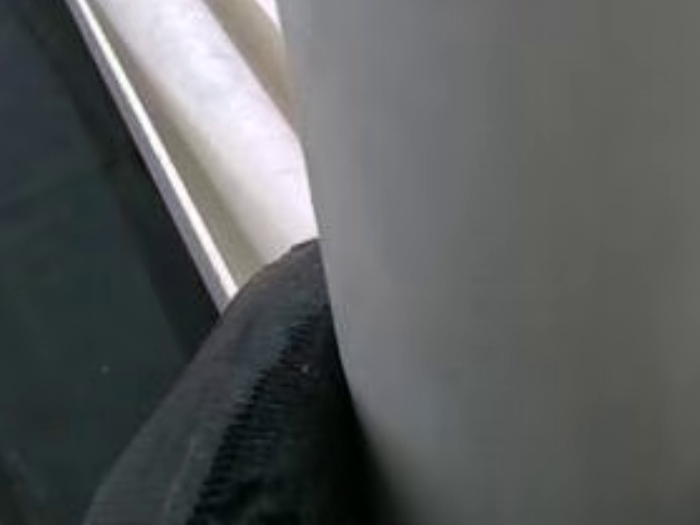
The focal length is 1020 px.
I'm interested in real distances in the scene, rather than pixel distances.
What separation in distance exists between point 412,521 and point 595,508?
15mm

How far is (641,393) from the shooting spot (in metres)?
0.059

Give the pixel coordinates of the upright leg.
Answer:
(598, 116)

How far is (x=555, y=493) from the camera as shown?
6.5cm

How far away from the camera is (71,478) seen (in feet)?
0.940

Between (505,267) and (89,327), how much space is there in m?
0.285

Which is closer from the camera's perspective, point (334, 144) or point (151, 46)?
point (334, 144)

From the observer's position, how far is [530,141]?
0.169 feet

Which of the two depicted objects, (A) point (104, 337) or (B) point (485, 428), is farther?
(A) point (104, 337)

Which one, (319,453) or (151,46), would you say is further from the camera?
(151,46)

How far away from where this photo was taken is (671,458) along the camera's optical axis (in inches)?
2.46

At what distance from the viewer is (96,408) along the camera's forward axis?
0.303m

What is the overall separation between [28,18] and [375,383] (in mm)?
437

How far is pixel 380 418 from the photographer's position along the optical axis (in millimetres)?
70

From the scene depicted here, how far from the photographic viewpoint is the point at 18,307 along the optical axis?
0.339 metres

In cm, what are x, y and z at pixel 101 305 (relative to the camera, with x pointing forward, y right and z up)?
(33.2, -7.5, -1.3)

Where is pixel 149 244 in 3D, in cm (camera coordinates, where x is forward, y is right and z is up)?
(34.5, -6.4, 0.6)
